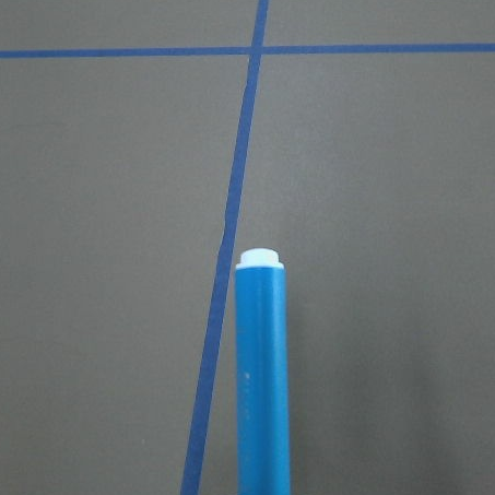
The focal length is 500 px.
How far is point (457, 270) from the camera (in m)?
0.33
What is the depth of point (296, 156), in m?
0.39
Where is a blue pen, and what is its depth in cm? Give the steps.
Location: (259, 278)
Endpoints: (237, 383), (287, 382)
Apparent size = √((287 - 237)² + (383 - 382)²) = 50 px
Actual size ≈ 1.5 cm
Distance = focal length · actual size / apparent size = 500 · 1.5 / 50 = 15.0 cm
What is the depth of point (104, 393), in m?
0.32
